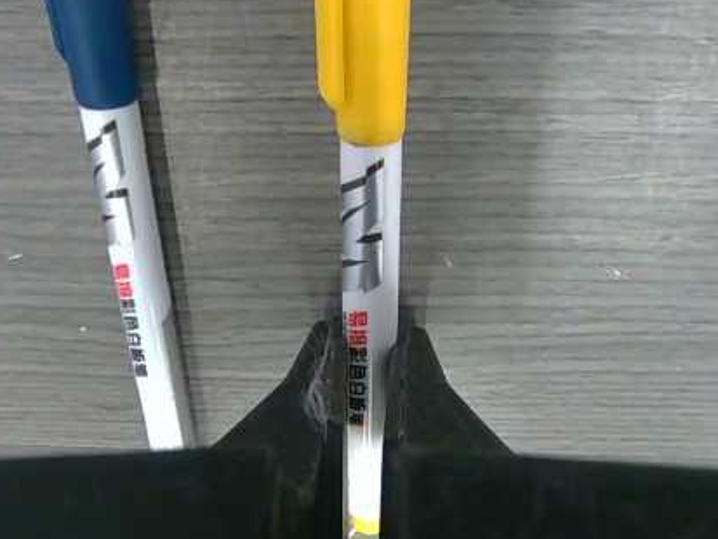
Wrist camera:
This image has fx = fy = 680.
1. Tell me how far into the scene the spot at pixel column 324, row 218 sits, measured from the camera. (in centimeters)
~14 cm
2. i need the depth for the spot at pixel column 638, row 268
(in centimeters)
~14 cm
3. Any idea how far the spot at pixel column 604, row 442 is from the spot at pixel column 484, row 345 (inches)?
~2 in
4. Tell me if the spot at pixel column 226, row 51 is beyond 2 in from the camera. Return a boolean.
true
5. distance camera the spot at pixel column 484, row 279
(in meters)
~0.14 m
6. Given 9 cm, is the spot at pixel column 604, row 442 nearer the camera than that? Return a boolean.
false
